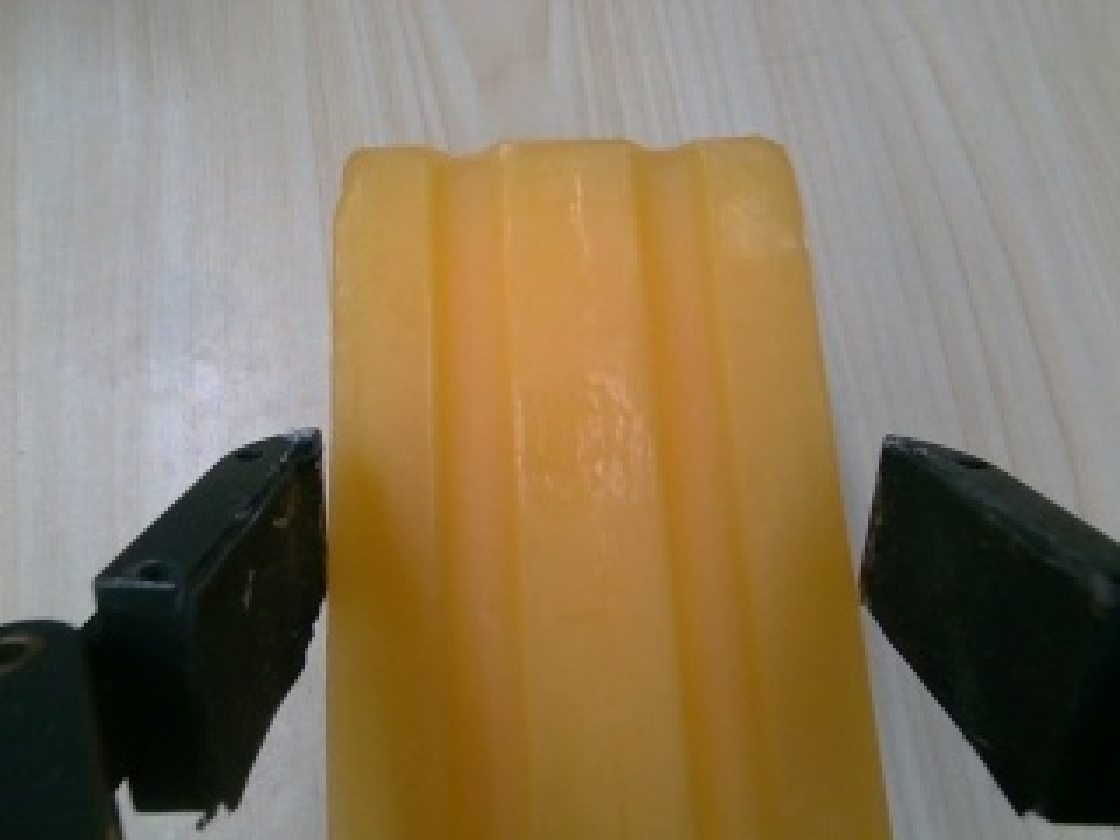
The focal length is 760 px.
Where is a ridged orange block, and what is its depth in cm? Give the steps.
Position in the image: (596, 663)
Endpoints: (334, 490), (838, 490)
Size in the image = 838 − 334 = 504 px
Real size ≈ 6.7 cm
Distance from the camera = focal length × real size ÷ size in the image = 760 × 6.7 ÷ 504 = 10.1 cm
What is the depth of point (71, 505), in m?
0.19
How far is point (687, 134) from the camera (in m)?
0.22
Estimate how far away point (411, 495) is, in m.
0.10
